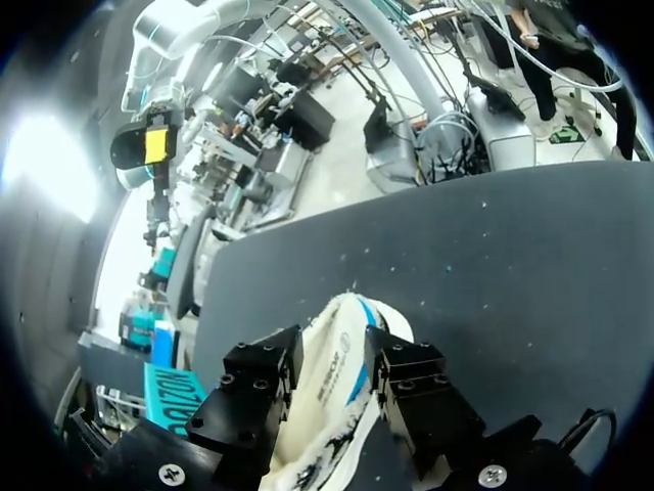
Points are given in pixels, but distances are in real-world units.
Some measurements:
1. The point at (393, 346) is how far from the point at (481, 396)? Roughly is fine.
10 centimetres
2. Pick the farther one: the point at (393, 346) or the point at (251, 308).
The point at (251, 308)
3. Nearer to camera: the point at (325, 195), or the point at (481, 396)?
The point at (481, 396)
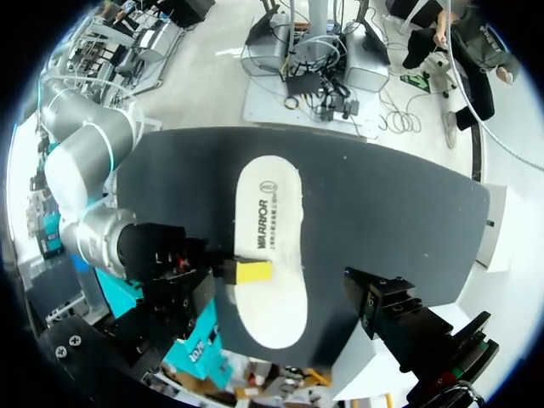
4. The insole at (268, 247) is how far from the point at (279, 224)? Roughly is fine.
3 centimetres
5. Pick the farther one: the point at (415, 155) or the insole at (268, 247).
The point at (415, 155)
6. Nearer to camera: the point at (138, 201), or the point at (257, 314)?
The point at (257, 314)
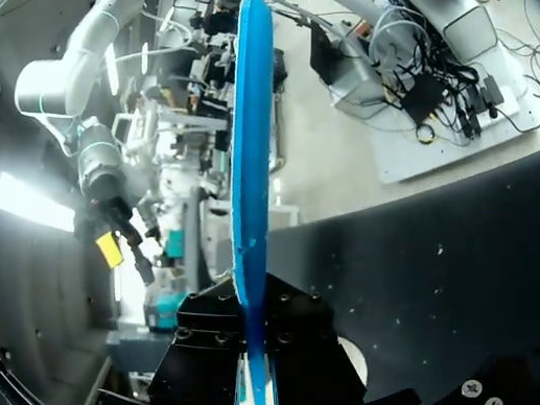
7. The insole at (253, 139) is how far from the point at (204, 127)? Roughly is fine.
225 centimetres
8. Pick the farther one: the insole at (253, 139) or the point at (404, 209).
The point at (404, 209)
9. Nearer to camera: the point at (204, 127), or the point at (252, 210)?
The point at (252, 210)
